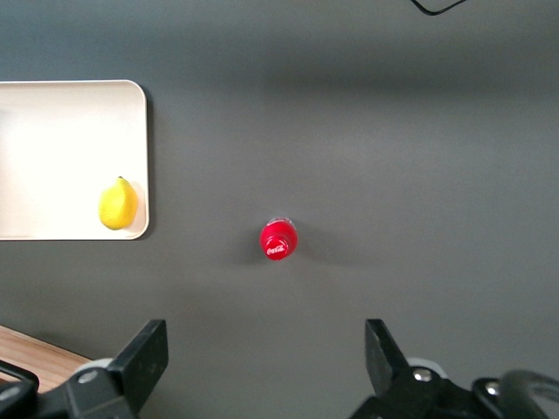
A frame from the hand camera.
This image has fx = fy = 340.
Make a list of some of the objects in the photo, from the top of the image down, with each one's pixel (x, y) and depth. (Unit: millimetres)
1. white tray: [64, 143], 566 mm
2. yellow pear: [118, 203], 525 mm
3. red Coca-Cola bottle: [279, 239], 415 mm
4. wooden board: [53, 365], 535 mm

